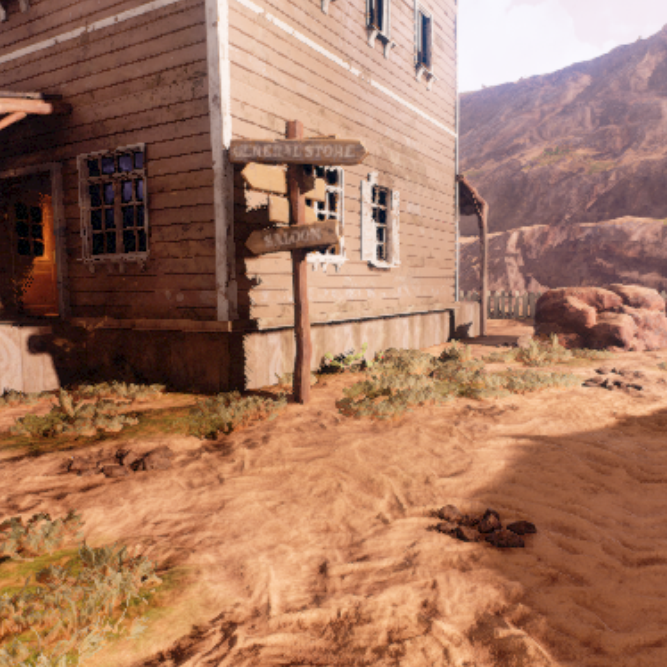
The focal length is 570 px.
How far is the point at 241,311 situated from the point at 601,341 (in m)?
7.79

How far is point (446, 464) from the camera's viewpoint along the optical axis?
454 centimetres

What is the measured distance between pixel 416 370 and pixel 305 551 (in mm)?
5641

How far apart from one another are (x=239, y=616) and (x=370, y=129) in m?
8.99

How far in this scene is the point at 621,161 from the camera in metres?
29.3

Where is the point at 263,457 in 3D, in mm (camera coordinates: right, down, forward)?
(-574, 1049, 4859)

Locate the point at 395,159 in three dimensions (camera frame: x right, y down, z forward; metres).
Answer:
(1.22, -3.32, 10.91)

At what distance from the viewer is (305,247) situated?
6.54m

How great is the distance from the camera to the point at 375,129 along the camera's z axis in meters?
10.2

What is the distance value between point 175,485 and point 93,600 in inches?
68.3

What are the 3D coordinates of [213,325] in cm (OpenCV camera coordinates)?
(-147, -9, 726)

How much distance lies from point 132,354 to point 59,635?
6179 millimetres

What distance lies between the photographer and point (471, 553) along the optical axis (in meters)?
3.16

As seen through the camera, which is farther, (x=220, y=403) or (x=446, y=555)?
(x=220, y=403)

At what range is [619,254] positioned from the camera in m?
20.5

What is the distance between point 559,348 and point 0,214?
32.9 feet

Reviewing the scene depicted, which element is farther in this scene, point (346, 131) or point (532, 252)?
point (532, 252)

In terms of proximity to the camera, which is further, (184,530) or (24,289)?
(24,289)

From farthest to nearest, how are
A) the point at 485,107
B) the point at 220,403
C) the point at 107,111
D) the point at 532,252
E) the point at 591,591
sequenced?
the point at 485,107 > the point at 532,252 > the point at 107,111 > the point at 220,403 > the point at 591,591

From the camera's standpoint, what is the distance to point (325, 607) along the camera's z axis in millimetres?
2652

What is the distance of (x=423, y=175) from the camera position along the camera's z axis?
1207 centimetres

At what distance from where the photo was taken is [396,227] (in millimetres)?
10947

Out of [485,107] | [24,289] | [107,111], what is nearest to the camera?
[107,111]
